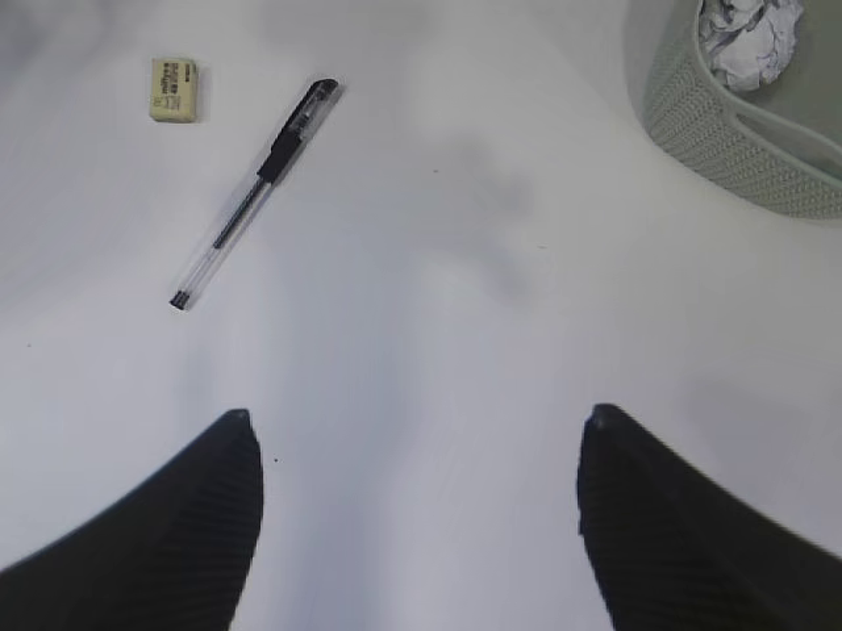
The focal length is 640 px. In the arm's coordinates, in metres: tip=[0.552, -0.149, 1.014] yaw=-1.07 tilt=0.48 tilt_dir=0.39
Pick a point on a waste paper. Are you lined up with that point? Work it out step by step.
Waste paper: at (749, 32)
Going straight down, the gripper lands at: (385, 356)
Offset right in the picture ≈ 0.187 m
Offset up in the picture ≈ 0.169 m
Picture right, in the arm's axes = (cos(yaw), sin(yaw)) = (cos(-1.07), sin(-1.07)) = (0.480, -0.877)
Picture up, in the arm's axes = (-sin(yaw), cos(yaw)) = (0.877, 0.480)
Move = offset right × picture right + offset up × picture up = 0.187 × (0.480, -0.877) + 0.169 × (0.877, 0.480) = (0.238, -0.083) m
Target = tip + move = (0.552, -0.149) + (0.238, -0.083) = (0.790, -0.232) m
Distance to move = √(0.238² + (-0.083)²) = 0.252 m
Lined up (within 0.02 m)? 0.252 ≥ 0.02, so no
